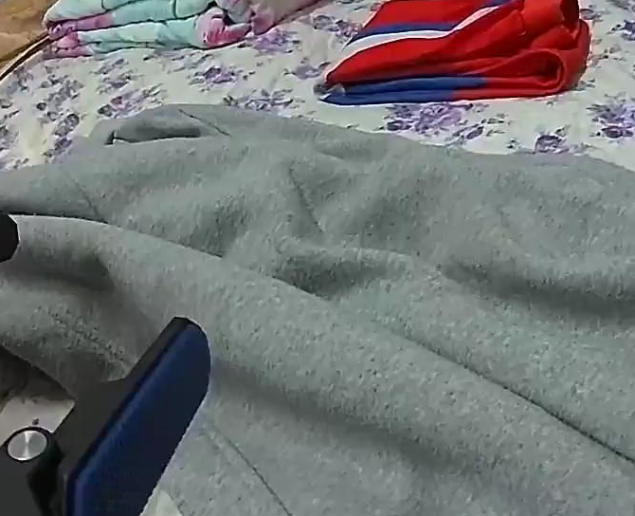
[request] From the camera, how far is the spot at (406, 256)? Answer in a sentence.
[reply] I'd say 25.4 centimetres.
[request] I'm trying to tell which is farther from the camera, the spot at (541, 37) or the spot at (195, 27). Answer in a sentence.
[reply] The spot at (195, 27) lies farther out.
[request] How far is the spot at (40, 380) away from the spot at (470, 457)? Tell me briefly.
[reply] roughly 23.1 centimetres
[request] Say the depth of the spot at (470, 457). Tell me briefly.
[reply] Roughly 17.6 centimetres.
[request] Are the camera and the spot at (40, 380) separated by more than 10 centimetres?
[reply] Yes.
